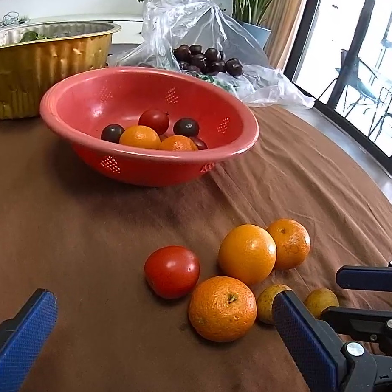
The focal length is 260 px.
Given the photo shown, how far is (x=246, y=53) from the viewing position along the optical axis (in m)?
0.416

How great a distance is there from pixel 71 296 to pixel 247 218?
5.89 inches

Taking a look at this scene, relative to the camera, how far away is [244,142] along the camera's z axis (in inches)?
7.79

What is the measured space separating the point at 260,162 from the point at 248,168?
0.083 ft

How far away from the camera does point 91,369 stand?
107 millimetres

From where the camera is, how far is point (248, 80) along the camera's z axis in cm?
40.3

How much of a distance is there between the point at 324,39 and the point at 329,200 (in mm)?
2391

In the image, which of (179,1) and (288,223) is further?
(179,1)

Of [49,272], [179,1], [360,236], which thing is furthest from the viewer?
[179,1]

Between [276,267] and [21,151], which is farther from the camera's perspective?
[21,151]

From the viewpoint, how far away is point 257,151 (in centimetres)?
31.0

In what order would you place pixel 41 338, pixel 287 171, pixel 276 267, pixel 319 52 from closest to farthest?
pixel 41 338 < pixel 276 267 < pixel 287 171 < pixel 319 52

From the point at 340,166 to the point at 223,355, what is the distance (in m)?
0.330

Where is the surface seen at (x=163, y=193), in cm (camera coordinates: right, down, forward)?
(-2.7, -0.2, 21.7)

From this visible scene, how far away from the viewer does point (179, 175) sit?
0.636ft

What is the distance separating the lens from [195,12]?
0.356 m

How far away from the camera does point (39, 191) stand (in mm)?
186

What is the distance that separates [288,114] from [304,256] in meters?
0.348

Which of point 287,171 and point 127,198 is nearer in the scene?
point 127,198

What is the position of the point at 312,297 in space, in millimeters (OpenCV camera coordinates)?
(81, 66, 156)

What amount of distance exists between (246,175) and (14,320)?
24.0cm

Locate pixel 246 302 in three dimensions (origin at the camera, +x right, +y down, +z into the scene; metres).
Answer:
(0.029, 0.057, 0.132)

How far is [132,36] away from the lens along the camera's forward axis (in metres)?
1.514
